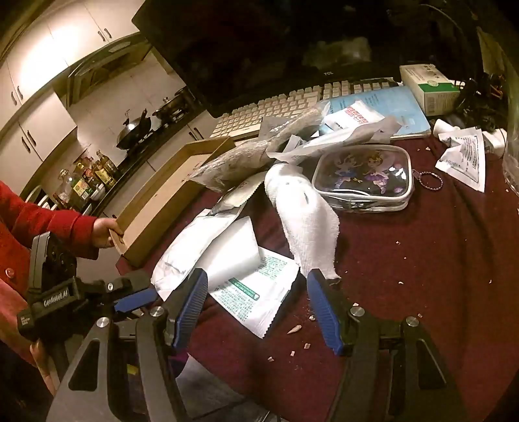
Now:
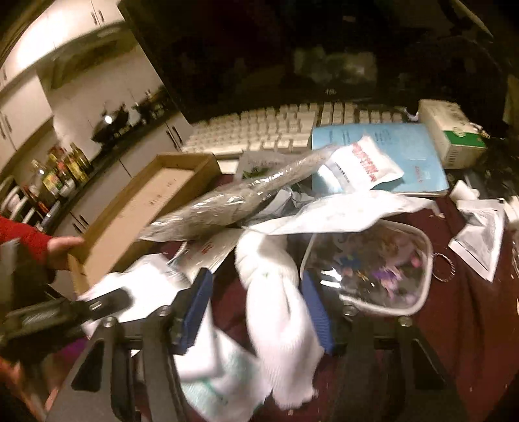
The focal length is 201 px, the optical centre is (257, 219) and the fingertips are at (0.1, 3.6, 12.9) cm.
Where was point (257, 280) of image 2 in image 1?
[281, 188]
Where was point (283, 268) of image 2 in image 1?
[300, 177]
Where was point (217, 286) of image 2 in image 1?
[254, 213]
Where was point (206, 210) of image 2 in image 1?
[241, 152]
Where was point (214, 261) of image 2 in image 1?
[250, 191]
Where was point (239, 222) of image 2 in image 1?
[265, 166]
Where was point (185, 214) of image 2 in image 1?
[225, 157]
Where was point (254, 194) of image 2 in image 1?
[274, 137]
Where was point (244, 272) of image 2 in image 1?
[271, 189]
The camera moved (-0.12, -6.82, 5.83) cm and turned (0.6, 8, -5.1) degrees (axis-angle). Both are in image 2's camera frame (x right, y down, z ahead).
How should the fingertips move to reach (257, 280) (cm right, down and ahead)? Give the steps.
Same point in image 1: (281, 188)
Lens distortion: small
Corrected for the turn = (281, 188) rotated by (-0.6, -8, 5.1) degrees = (255, 191)
Disparity in y = 191 - 280 = -89 px
Pixels from centre = 191 - 219 = -28 px
Depth = (focal length × move down - pixels from centre × move ahead) / disparity = (201 × (-6.82) - (-28) × 5.83) / (-89) = (-1370.82 - (-163.24)) / (-89) = -1207.58 / (-89) = 13.6 cm
Right of the camera ≈ 0.0 cm
Down from the camera ≈ 4.3 cm
From the fingertips = (right, down, depth) - fingertips = (0.0, 4.3, 13.6) - (0.1, 3.6, 12.9) = (-0.1, 0.7, 0.7) cm
Between the fingers? yes
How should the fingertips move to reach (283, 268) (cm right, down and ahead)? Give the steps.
Same point in image 1: (300, 177)
Lens distortion: small
Corrected for the turn = (300, 177) rotated by (-0.6, -8, 5.1) degrees = (275, 183)
Disparity in y = 183 - 268 = -85 px
Pixels from centre = 183 - 219 = -36 px
Depth = (focal length × move down - pixels from centre × move ahead) / disparity = (201 × (-6.82) - (-36) × 5.83) / (-85) = (-1370.82 - (-209.88)) / (-85) = -1160.94 / (-85) = 13.7 cm
Right of the camera = (x - centre x) × depth / focal length = (283 - 257) × 13.7 / 201 = 1.8 cm
Down from the camera = (y - centre y) × depth / focal length = (268 - 219) × 13.7 / 201 = 3.3 cm
From the fingertips = (right, down, depth) - fingertips = (1.8, 3.3, 13.7) - (0.1, 3.6, 12.9) = (1.7, -0.3, 0.8) cm
Between the fingers? maybe
